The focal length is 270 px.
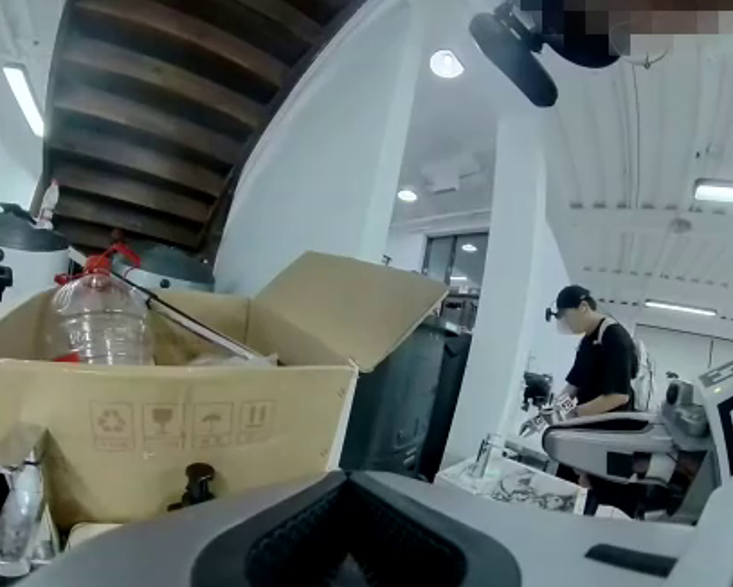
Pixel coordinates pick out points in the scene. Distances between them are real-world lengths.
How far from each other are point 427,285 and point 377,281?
125 mm

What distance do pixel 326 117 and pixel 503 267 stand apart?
1.112 metres

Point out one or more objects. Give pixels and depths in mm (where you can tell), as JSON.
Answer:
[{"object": "open cardboard box", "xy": [170, 416], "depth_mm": 259}, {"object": "clear plastic bottle", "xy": [101, 317]}]

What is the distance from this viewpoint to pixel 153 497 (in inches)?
9.52

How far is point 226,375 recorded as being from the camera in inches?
11.76

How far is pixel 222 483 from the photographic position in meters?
0.306

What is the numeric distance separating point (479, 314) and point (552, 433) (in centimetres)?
124.5

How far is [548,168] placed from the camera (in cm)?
204.4

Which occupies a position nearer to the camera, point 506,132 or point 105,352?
point 105,352

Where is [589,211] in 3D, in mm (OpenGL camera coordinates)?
(2363, 942, -2461)

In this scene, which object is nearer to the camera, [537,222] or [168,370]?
[168,370]

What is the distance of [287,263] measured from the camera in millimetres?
1082

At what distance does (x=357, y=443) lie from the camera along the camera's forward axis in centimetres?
92.9

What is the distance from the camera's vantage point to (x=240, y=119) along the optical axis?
1345 mm

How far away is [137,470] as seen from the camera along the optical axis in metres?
0.231

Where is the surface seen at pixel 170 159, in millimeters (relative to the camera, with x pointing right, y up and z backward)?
(-1231, 902, -1459)

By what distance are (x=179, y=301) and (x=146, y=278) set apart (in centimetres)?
49.4

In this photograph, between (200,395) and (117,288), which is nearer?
(200,395)
